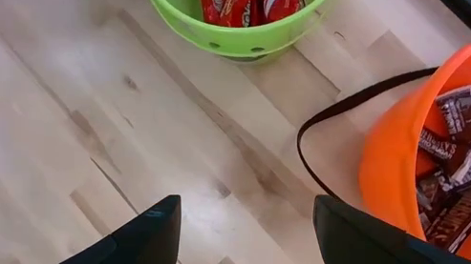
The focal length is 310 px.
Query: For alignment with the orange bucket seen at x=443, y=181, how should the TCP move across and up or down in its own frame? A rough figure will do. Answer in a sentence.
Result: The sideways and vertical offset from the gripper's axis to the orange bucket seen at x=443, y=181 is 18 centimetres to the right and 6 centimetres down.
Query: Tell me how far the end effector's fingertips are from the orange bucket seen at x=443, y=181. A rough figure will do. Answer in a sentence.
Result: The orange bucket seen at x=443, y=181 is located 25 centimetres from the end effector's fingertips.
